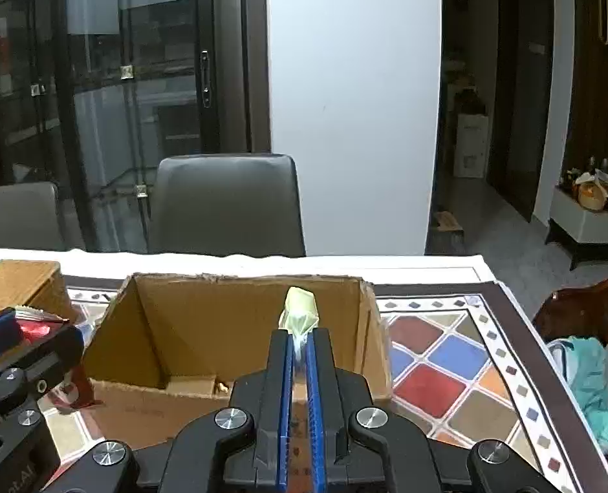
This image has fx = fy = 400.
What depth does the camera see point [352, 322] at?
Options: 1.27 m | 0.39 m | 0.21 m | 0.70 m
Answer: 0.39 m
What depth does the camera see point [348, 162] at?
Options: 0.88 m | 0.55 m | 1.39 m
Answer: 1.39 m
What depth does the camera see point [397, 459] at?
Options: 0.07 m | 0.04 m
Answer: 0.07 m
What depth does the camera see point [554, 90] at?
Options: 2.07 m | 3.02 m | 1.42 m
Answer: 2.07 m
